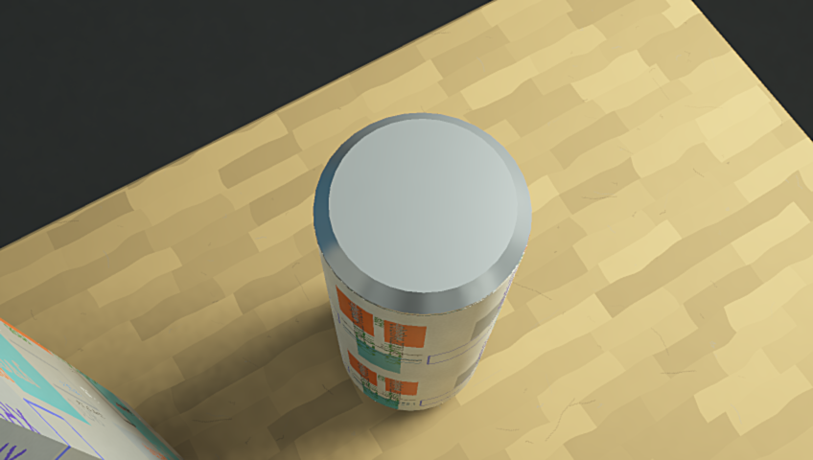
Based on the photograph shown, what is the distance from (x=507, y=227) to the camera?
0.207 meters

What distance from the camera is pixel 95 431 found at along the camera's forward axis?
182 mm

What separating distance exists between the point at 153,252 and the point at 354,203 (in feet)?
0.533

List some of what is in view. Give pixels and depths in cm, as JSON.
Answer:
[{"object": "can", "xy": [418, 252], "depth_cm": 20.5}]

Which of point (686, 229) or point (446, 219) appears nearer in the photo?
point (446, 219)

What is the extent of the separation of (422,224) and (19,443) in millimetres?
106

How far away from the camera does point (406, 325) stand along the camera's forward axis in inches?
8.38

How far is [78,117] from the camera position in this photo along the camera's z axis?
45.55 inches

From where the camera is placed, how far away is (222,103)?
116.9 centimetres

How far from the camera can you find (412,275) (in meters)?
0.203

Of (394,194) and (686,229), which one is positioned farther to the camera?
(686,229)

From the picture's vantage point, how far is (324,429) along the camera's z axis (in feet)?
1.054

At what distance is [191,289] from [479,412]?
120 mm

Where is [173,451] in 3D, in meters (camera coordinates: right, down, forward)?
(-0.080, 0.076, 0.303)

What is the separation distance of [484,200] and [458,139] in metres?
0.017

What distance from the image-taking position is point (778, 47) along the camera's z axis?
47.90 inches

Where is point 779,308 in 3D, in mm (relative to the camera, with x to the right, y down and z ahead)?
(145, 30, 342)

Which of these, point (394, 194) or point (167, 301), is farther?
point (167, 301)
